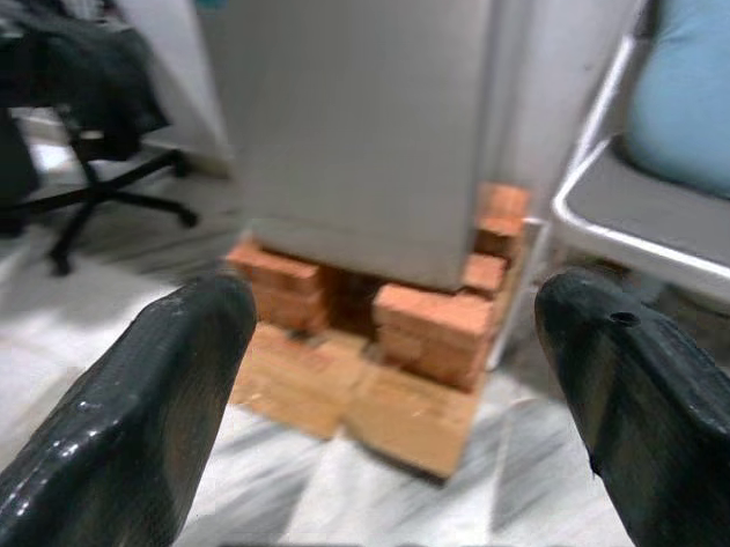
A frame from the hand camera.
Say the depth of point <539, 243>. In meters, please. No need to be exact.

0.89 m or so.

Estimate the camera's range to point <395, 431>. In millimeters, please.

Roughly 874 mm from the viewpoint.

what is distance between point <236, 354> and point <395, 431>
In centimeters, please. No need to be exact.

That's roughly 83 cm.

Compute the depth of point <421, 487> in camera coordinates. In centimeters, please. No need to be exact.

The camera is 83 cm from point <421, 487>.

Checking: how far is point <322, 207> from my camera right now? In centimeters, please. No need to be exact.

86 cm from the camera.

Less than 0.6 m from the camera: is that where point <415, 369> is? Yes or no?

No

